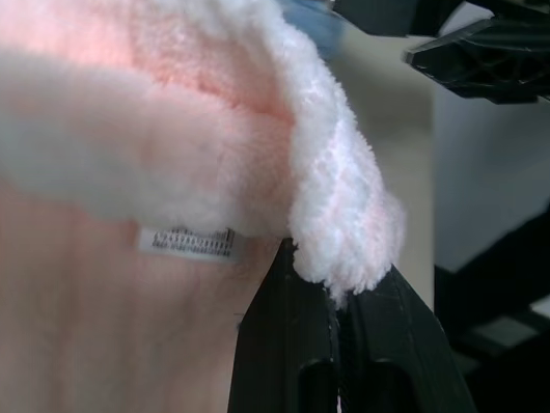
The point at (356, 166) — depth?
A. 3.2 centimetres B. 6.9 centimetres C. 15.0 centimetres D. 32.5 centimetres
B. 6.9 centimetres
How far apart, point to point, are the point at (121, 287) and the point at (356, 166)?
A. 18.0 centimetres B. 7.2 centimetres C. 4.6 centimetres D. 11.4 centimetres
B. 7.2 centimetres
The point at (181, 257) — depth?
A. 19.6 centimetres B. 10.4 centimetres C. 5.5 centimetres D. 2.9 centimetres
B. 10.4 centimetres
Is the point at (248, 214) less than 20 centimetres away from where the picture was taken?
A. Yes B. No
A. Yes
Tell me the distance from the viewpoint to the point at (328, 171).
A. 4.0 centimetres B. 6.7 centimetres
B. 6.7 centimetres
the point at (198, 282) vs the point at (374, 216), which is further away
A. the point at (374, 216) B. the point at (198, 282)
B. the point at (198, 282)
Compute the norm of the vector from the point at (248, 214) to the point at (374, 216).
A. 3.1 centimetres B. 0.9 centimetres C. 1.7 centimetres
A. 3.1 centimetres
